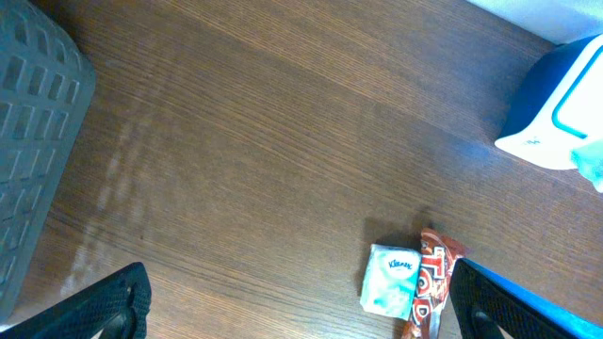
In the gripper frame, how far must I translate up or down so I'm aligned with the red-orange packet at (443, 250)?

down 0.154 m

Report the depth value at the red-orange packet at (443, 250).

0.335 m

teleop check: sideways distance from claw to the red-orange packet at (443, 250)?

right 0.155 m

